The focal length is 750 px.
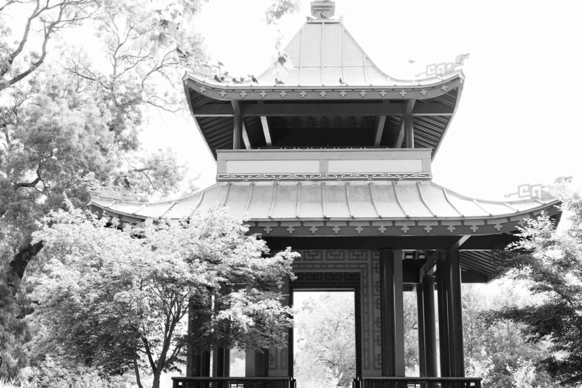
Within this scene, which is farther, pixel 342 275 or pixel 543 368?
pixel 342 275

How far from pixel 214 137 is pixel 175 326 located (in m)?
8.04

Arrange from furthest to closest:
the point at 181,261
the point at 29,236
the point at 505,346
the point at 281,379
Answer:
the point at 505,346 > the point at 29,236 > the point at 281,379 > the point at 181,261

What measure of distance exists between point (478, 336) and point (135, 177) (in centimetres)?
1724

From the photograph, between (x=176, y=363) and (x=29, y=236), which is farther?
(x=29, y=236)

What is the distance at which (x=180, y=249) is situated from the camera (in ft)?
37.1

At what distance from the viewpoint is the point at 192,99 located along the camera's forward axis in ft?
52.9

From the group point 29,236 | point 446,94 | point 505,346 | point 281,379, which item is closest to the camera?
point 281,379

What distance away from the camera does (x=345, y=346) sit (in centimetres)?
4257

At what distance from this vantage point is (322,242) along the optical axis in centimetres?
1425

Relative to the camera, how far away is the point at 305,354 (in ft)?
146

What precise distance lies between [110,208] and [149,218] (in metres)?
1.63

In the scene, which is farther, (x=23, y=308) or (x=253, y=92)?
(x=23, y=308)

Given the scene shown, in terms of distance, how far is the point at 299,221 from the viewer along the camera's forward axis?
43.6 ft

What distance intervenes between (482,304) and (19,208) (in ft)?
73.9

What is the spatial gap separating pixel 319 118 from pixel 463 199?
4410 mm

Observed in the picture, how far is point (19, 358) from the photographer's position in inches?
907

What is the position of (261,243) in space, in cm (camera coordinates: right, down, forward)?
(-47, 80, 1211)

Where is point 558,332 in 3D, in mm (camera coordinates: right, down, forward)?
(4455, 2312, 12391)

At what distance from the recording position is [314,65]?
17062 millimetres

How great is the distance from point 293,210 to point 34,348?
5.04 metres

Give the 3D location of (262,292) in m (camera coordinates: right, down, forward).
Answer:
(-0.46, 1.60, 12.15)

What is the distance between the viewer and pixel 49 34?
27596 millimetres
